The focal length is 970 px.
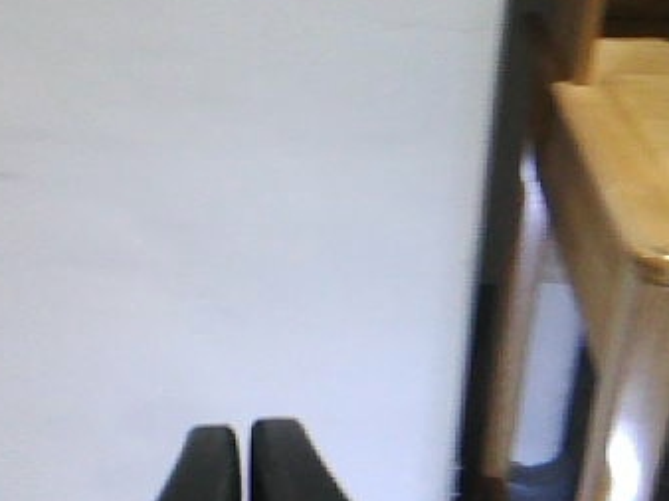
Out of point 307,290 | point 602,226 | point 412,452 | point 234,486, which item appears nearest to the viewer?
point 234,486

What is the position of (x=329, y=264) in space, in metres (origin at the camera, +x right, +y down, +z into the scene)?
(-0.004, 0.013, 0.948)

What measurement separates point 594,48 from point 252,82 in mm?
290

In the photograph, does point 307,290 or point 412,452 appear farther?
point 412,452

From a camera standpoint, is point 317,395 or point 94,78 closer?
point 94,78

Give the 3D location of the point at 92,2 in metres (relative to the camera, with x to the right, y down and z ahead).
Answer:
(-0.208, -0.214, 0.832)

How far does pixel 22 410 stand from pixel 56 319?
5.10 inches

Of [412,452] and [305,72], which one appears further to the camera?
[412,452]

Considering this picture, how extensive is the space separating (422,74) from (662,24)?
31.4 centimetres

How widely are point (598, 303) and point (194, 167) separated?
0.385 metres

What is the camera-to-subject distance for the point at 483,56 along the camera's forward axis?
0.844m

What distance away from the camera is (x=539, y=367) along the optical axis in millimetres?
1284

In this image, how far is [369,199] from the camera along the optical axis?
35.93 inches

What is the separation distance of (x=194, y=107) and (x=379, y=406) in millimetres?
369

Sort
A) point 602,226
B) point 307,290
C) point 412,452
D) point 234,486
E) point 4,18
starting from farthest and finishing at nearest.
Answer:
point 412,452 → point 307,290 → point 4,18 → point 602,226 → point 234,486

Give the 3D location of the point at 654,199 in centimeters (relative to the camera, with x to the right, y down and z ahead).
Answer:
(20.8, -3.4, 67.0)

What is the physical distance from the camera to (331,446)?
105.3cm

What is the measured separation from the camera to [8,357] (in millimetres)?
1013

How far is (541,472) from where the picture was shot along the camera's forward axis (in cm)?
139.7

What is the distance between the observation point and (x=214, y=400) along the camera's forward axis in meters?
1.030

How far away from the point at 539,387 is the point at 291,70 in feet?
2.091

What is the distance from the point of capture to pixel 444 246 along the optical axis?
933mm

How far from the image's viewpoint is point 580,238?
75.8 cm
